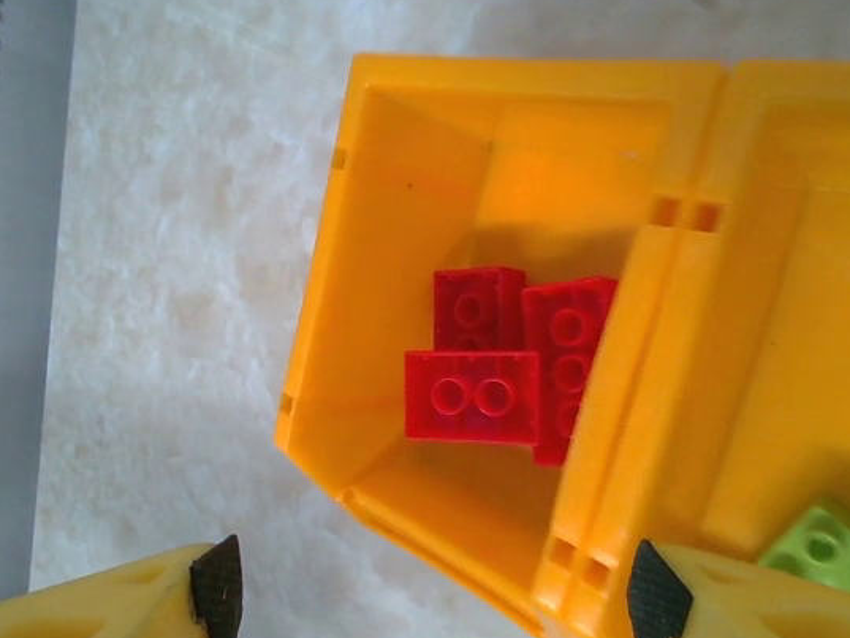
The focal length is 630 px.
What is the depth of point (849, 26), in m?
0.188
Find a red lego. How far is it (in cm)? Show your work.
Position in the image: (462, 396)
Opposite edges: (406, 398), (537, 398)
Apparent size = 537 - 406 = 131 px
True size ≈ 4.9 cm
Depth = focal length · true size / apparent size = 630 · 4.9 / 131 = 23.6 cm
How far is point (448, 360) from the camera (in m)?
0.223
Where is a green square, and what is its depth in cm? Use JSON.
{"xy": [828, 546], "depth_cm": 17.1}
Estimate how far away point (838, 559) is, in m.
0.168
